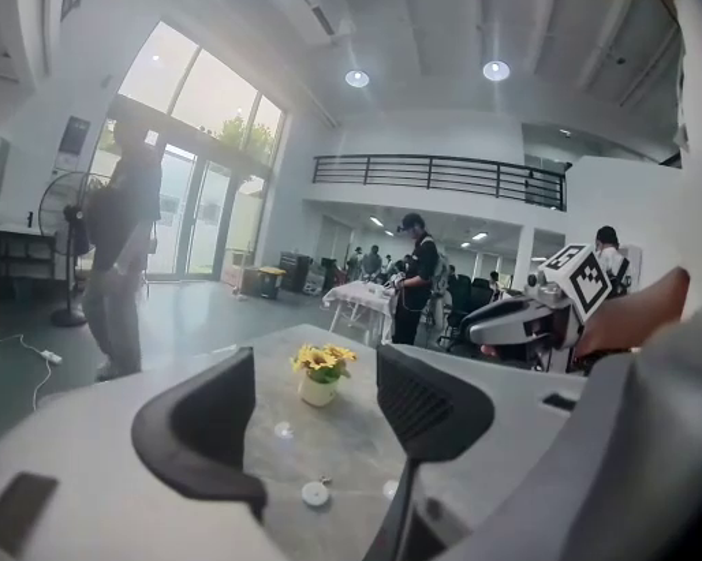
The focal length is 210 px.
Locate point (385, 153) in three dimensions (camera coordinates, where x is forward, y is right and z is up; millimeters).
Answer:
(4616, 973, 3153)

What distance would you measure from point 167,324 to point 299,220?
4.373m

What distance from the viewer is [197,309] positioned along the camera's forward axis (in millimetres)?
2412

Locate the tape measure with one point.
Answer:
(313, 494)

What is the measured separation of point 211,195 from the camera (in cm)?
311.0

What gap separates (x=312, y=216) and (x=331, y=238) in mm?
1485

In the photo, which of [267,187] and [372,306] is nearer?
[372,306]

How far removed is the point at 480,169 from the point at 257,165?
5.029 metres

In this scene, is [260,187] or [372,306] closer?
[372,306]

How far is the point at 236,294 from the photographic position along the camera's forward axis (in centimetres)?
338.8

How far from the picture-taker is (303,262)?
16.002 feet

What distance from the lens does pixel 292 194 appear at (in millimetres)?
4885

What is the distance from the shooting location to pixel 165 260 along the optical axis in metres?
2.666

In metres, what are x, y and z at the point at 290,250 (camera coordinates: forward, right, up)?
(5.421, -1.661, 0.813)

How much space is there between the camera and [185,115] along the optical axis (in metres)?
2.032

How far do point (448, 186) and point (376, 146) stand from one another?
209.5cm

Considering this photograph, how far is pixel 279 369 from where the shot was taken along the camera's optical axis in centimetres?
69.6

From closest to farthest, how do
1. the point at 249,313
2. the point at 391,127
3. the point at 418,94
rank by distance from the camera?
the point at 249,313 → the point at 418,94 → the point at 391,127
